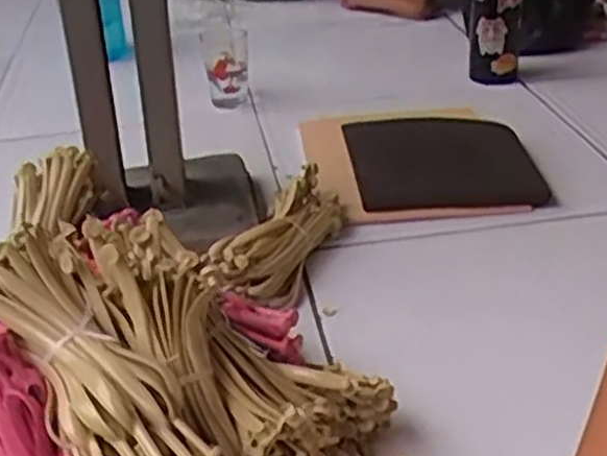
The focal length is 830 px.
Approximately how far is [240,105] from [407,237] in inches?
18.19

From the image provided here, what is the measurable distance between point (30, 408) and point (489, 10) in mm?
868

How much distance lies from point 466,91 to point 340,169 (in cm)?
49.2

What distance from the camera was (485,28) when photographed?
114.9 cm

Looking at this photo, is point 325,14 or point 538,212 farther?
point 325,14

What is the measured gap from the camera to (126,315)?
20.52 inches

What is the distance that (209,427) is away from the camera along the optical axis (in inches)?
19.92

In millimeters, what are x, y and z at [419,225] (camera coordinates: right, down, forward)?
(123, -2, 890)

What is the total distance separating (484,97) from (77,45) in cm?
89.8

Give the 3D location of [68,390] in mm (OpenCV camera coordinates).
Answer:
(-134, 93, 470)

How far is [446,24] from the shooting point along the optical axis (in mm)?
1433

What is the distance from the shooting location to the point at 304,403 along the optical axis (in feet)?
1.82

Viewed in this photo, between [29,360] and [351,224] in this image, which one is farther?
[351,224]

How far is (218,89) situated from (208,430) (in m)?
0.76

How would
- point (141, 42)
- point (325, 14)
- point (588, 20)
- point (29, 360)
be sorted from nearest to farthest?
1. point (29, 360)
2. point (141, 42)
3. point (588, 20)
4. point (325, 14)

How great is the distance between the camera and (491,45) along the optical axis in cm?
116.4

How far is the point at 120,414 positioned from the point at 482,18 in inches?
33.83

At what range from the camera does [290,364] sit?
0.56 m

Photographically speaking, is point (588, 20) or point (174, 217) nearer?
point (174, 217)

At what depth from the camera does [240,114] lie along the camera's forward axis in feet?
4.20

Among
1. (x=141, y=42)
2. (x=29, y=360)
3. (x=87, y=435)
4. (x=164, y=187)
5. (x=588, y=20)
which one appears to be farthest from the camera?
(x=588, y=20)

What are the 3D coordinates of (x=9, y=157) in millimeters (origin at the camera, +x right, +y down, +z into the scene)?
(-420, -102, 1185)

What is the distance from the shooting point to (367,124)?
1054 millimetres
